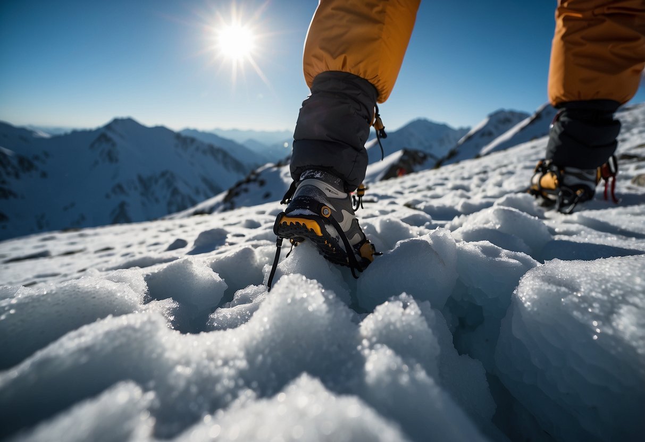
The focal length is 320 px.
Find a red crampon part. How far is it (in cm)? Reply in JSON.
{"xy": [610, 176], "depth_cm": 122.3}
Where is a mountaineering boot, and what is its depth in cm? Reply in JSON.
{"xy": [324, 221], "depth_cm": 67.8}
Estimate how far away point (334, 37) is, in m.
0.76
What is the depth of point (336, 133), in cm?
76.2
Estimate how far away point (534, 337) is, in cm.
46.8
